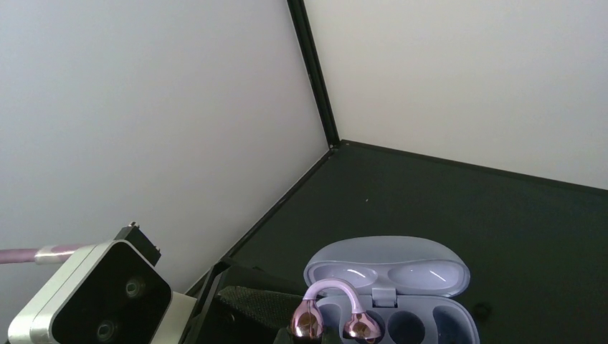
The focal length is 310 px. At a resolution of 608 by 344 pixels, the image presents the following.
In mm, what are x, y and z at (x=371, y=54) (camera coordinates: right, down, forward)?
(163, -274, 717)

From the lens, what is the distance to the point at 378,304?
11.9 centimetres

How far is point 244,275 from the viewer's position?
0.505 ft

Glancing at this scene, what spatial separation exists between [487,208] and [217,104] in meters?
0.597

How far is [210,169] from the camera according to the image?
698 mm

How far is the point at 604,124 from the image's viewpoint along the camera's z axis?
1.677 feet

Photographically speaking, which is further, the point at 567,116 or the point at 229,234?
the point at 229,234

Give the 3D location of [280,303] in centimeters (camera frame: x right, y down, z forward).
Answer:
(-0.9, 6.0, 14.3)

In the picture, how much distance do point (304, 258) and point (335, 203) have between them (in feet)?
0.540

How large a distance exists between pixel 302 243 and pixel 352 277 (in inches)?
22.46

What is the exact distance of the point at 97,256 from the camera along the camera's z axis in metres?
0.120

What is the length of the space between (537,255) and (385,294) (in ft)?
1.776

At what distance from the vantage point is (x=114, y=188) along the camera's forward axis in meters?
0.561

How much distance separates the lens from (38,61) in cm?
45.2

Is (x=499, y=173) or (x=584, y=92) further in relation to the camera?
(x=499, y=173)

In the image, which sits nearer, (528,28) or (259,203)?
(528,28)

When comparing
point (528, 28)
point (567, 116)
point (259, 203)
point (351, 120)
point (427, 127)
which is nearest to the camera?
point (528, 28)

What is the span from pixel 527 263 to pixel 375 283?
52.9 cm

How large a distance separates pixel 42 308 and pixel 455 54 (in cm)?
68.2

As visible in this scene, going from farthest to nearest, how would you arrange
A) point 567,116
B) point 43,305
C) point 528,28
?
1. point 567,116
2. point 528,28
3. point 43,305

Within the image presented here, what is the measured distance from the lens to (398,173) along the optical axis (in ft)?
2.518

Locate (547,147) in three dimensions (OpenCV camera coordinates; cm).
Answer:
(47.6, -4.8, 59.2)

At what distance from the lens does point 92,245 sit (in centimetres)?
12.9
